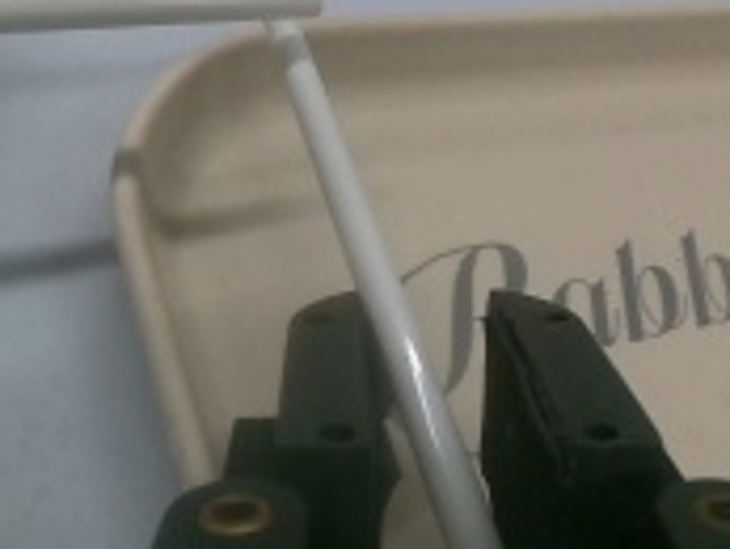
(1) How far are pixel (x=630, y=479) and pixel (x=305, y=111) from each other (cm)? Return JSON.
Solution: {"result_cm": 5.3}
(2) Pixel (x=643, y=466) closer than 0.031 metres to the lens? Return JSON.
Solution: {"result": false}
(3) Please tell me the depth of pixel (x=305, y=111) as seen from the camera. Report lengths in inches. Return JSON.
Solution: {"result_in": 4.0}
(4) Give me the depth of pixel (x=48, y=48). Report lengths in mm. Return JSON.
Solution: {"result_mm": 140}
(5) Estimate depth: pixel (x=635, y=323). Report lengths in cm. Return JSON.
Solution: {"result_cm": 14.1}
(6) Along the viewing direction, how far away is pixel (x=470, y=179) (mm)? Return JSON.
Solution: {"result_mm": 147}
